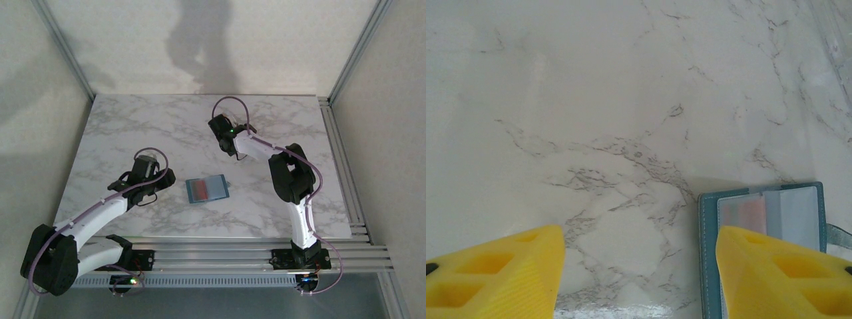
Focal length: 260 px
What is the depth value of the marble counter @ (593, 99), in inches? 6.5 inches
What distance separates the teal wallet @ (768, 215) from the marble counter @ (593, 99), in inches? 6.4 inches
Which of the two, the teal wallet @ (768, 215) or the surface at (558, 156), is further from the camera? the teal wallet @ (768, 215)
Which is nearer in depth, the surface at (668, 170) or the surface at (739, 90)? the surface at (668, 170)
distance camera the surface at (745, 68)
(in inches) 8.7 inches
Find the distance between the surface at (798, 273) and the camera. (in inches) 2.7 inches
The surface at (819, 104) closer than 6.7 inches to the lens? nope
